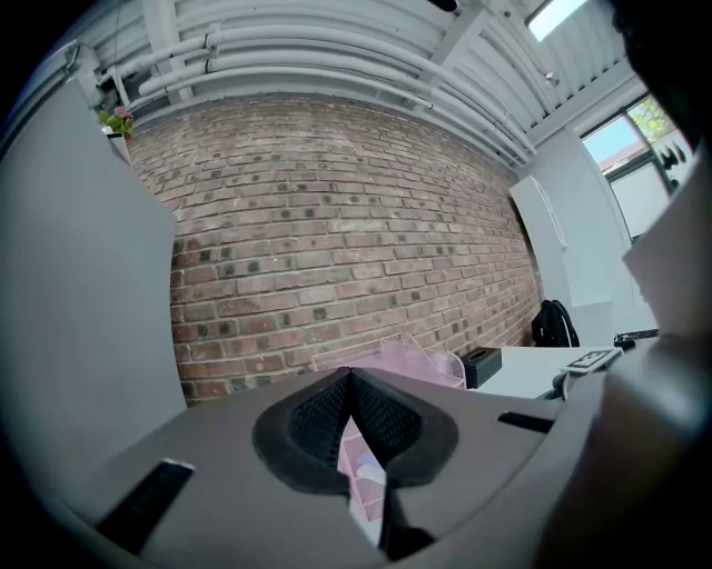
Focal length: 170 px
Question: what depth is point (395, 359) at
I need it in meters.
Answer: 0.547 m

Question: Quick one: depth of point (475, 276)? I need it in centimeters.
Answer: 76.9 cm

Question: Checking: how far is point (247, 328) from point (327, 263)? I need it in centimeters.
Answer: 31.8 cm

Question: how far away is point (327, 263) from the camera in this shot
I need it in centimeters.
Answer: 54.6 cm

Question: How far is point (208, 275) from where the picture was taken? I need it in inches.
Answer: 16.7 in

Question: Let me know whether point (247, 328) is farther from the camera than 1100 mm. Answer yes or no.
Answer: no

